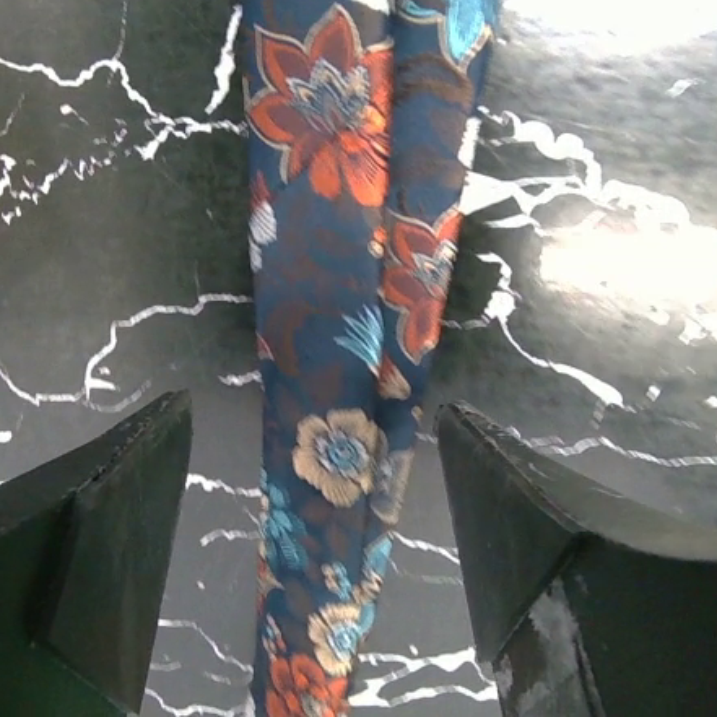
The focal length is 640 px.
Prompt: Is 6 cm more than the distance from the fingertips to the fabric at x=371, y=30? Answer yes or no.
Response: no

